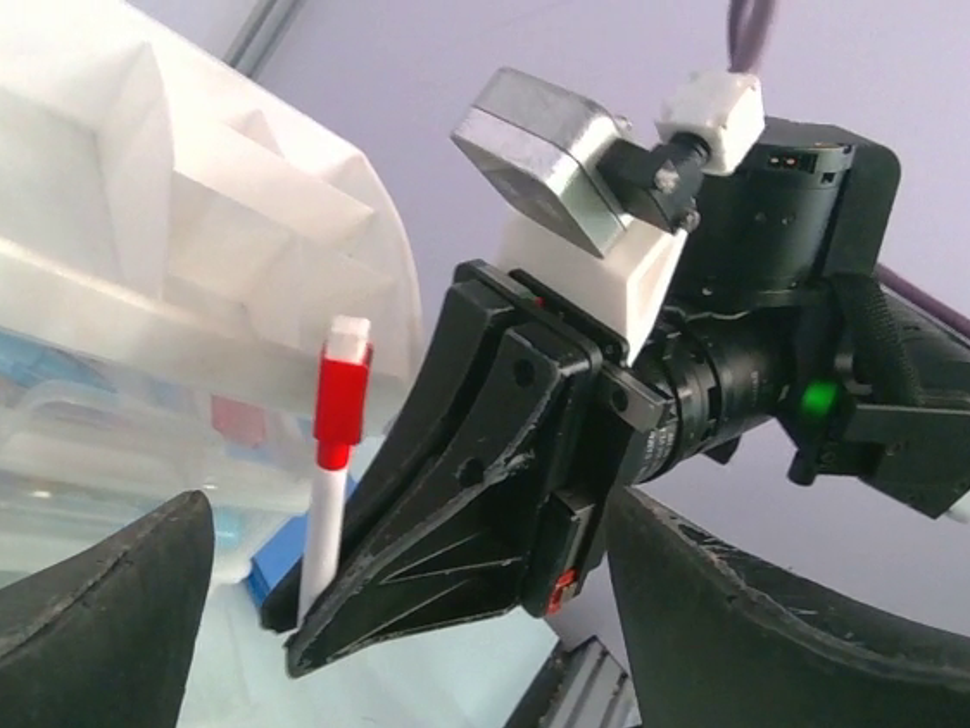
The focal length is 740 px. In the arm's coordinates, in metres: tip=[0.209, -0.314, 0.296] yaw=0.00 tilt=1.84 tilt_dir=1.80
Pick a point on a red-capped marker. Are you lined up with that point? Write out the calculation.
Red-capped marker: pixel (346, 349)
Going straight down, the gripper lands: below the picture
Offset right in the picture ≈ -0.023 m
Offset up in the picture ≈ 0.038 m
Picture right, in the arm's axes = (cos(yaw), sin(yaw)) = (cos(0.00), sin(0.00)) = (1.000, 0.000)
Picture up, in the arm's axes = (-sin(yaw), cos(yaw)) = (0.000, 1.000)
Move = offset right × picture right + offset up × picture up = -0.023 × (1.000, 0.000) + 0.038 × (0.000, 1.000) = (-0.023, 0.038) m
Goal = tip + move = (0.209, -0.314) + (-0.023, 0.038) = (0.186, -0.276) m
Length of the move = √((-0.023)² + 0.038²) = 0.044 m
Lined up (within 0.02 m)? 0.044 ≥ 0.02, so no
